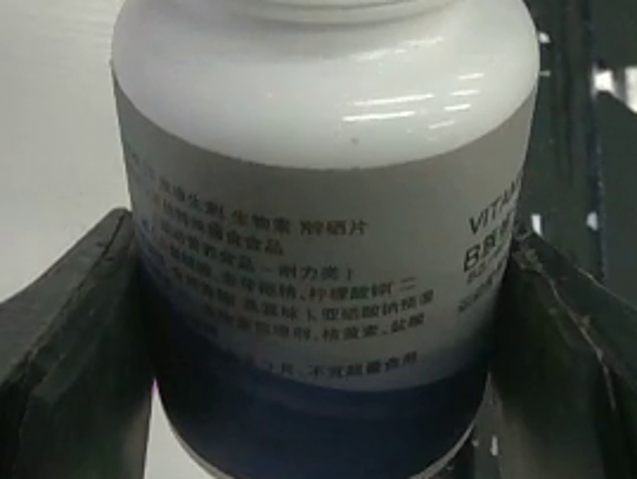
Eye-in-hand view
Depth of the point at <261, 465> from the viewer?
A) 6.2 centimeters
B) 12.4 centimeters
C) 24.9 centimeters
B) 12.4 centimeters
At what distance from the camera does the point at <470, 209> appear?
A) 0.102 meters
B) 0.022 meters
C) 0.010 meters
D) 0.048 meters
A) 0.102 meters
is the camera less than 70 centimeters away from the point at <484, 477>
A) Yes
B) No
A) Yes
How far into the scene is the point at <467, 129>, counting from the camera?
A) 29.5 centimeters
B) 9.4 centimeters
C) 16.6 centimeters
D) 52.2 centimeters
B) 9.4 centimeters
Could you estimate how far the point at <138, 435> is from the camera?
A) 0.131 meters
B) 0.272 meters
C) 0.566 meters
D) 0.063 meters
A) 0.131 meters
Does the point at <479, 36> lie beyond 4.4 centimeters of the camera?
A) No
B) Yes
B) Yes
